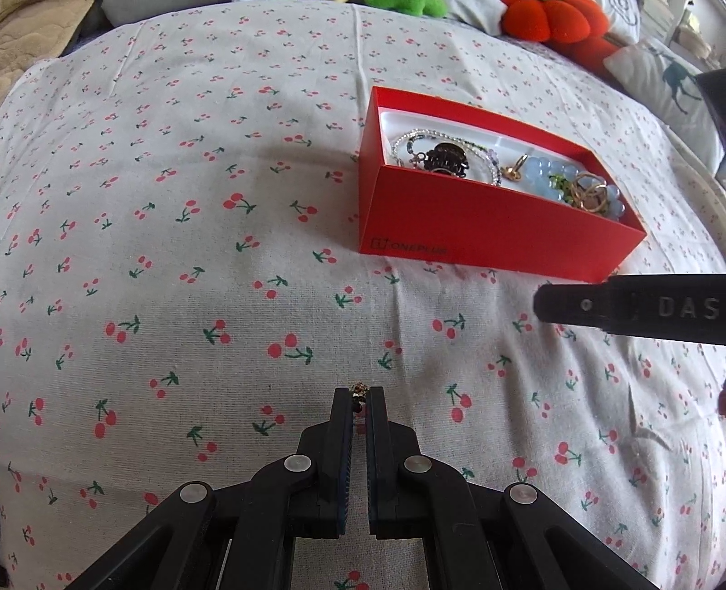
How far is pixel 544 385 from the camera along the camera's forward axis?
5.97 inches

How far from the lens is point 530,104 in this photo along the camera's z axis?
13.12 inches

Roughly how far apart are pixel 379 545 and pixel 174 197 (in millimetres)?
203

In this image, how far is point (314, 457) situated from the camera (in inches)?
3.30

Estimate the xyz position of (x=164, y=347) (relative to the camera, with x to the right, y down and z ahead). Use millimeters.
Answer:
(-87, 19, 127)

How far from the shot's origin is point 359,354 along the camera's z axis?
0.14 meters

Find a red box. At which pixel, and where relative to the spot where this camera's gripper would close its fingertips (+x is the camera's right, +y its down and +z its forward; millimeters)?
(477, 226), offset (57, -74, 27)

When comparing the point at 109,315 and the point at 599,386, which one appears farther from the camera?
the point at 599,386

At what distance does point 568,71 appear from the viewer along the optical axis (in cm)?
40.9

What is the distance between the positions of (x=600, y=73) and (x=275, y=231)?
0.94 metres

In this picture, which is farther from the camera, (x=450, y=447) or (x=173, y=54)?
(x=173, y=54)

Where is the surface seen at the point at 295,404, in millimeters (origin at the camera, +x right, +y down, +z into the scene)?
(-27, 40, 128)

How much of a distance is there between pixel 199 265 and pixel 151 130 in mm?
163

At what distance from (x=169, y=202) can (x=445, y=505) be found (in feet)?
0.64

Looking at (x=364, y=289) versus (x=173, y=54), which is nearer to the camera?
(x=364, y=289)

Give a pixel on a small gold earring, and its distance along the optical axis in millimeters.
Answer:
(359, 389), 124 millimeters

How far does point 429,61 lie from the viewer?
315mm

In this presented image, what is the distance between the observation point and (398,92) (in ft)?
0.59

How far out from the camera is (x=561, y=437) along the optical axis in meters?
0.14
